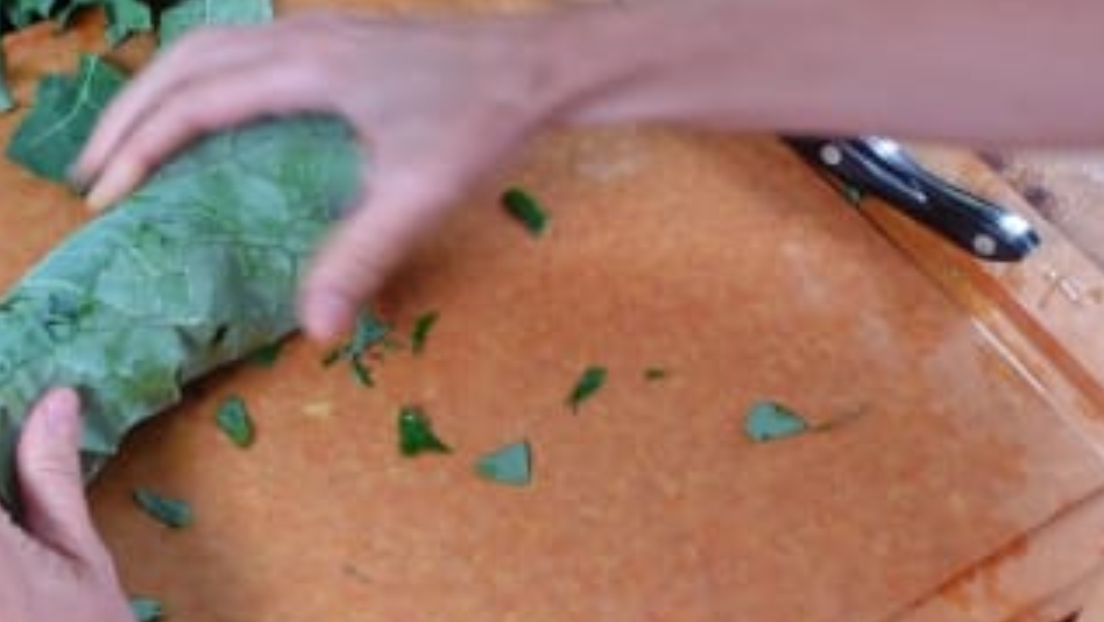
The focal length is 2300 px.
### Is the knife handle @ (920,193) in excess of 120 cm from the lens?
No.

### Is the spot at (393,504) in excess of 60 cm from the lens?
Yes.

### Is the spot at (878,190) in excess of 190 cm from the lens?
No.

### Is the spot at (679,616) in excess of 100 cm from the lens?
No.

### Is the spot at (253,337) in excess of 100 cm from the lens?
No.

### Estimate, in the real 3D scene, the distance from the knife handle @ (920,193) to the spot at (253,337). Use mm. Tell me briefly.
As the crow flies, the knife handle @ (920,193) to the spot at (253,337) is 259 mm.

